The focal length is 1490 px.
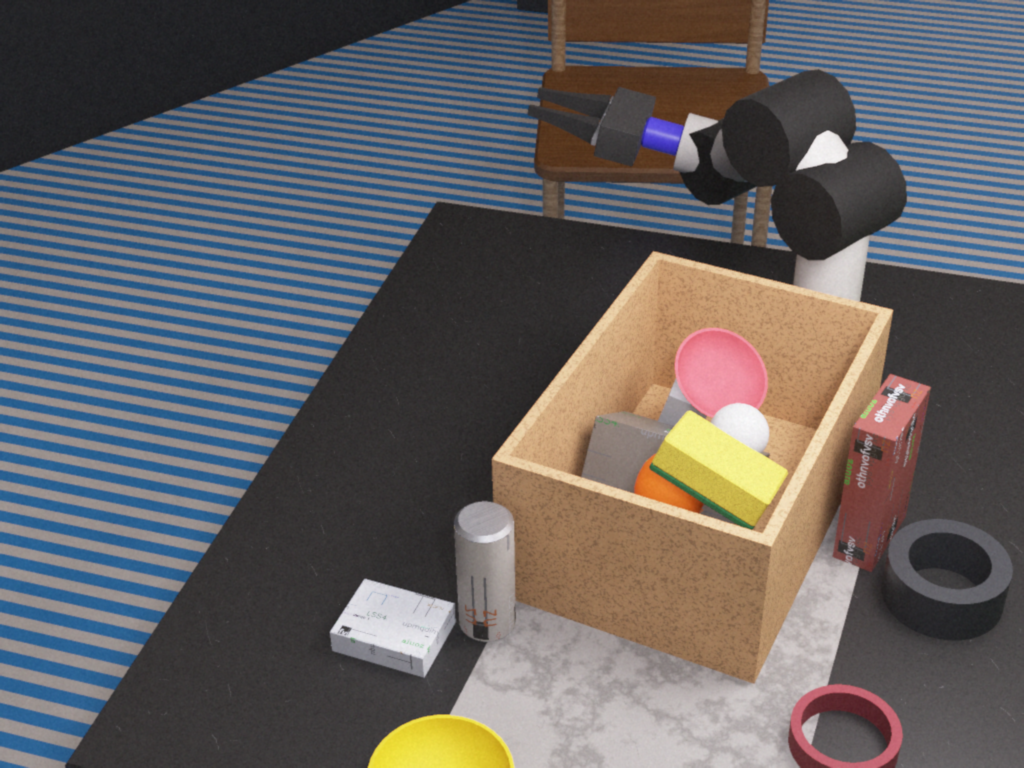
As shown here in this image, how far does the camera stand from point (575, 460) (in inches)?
59.35

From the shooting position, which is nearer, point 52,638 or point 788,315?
point 788,315

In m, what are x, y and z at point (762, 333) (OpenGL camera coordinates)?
(0.265, 0.054, -1.578)

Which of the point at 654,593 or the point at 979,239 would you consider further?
the point at 979,239

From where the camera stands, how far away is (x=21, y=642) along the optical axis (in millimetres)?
2372

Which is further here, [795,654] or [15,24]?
[15,24]

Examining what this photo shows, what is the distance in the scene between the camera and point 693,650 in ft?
4.43

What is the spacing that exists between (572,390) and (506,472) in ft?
0.49

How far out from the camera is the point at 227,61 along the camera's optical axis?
12.727 ft

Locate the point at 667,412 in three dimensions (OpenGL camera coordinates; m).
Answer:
(0.159, -0.029, -1.526)

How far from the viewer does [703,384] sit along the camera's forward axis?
59.61 inches

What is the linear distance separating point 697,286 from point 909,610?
16.18 inches

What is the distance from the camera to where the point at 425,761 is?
1.27 m

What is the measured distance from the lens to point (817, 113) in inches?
62.63

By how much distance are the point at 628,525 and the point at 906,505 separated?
0.35 metres

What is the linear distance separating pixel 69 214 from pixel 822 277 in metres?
2.26

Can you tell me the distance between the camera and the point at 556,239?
1.94 meters
